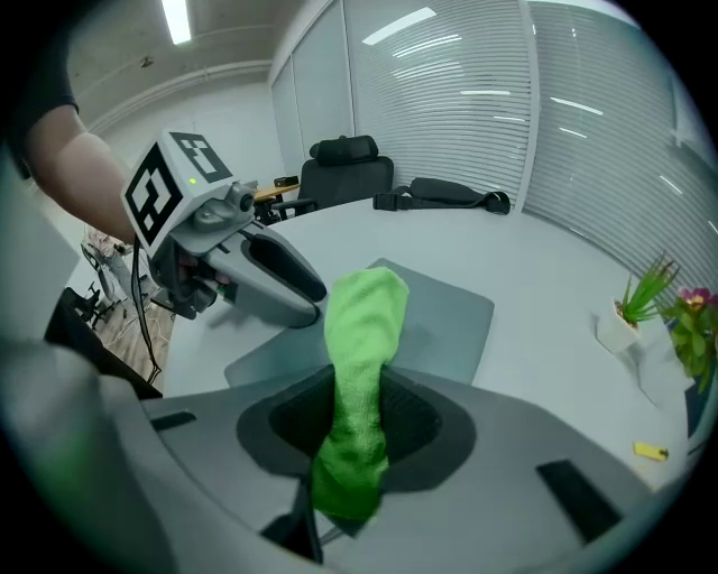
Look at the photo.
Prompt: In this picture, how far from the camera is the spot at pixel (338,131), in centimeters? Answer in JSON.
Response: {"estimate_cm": 108.4}

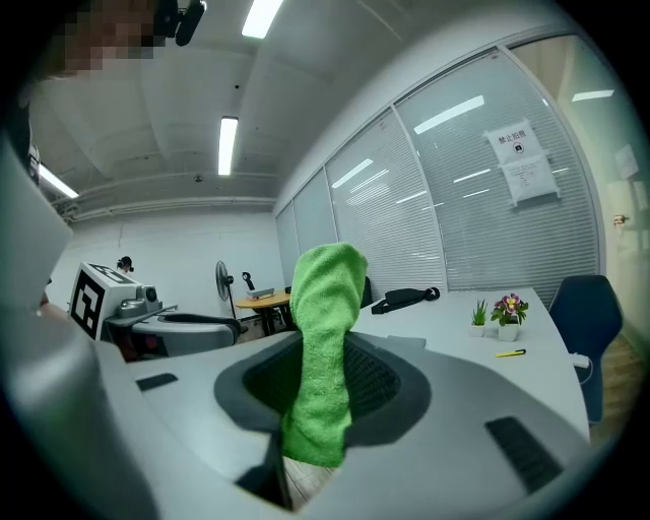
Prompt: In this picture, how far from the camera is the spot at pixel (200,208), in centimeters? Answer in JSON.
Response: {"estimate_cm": 291.5}

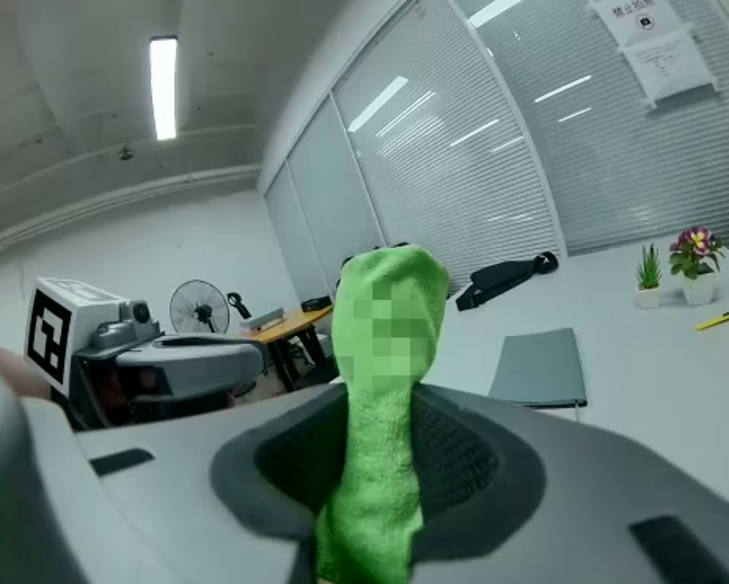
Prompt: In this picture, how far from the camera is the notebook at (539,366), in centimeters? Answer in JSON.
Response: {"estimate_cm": 34.5}

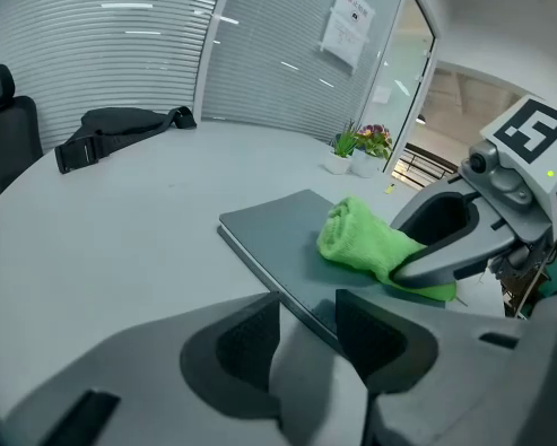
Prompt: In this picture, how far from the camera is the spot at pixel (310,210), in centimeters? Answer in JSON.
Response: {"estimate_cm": 20.3}

